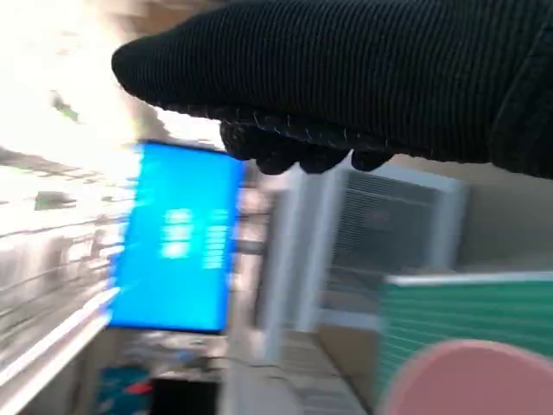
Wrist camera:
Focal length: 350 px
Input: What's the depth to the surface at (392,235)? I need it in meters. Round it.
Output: Looks like 0.45 m.
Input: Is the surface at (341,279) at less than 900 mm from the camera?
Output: Yes.
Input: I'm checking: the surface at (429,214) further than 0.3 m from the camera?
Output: Yes.
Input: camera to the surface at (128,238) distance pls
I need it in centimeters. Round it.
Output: Estimated at 77 cm.
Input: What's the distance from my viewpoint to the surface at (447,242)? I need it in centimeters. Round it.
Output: About 42 cm from the camera.
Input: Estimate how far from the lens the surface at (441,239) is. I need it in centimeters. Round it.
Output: Estimated at 42 cm.
